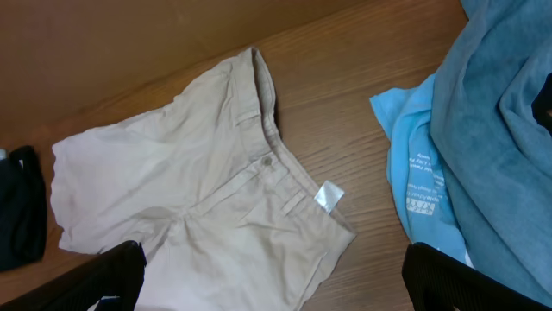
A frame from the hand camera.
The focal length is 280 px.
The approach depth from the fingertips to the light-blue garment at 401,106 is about 0.381 m.
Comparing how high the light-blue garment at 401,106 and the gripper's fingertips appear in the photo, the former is higher.
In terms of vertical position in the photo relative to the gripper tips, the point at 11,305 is further down.
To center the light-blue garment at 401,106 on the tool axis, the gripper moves 0.209 m to the right and 0.049 m down.
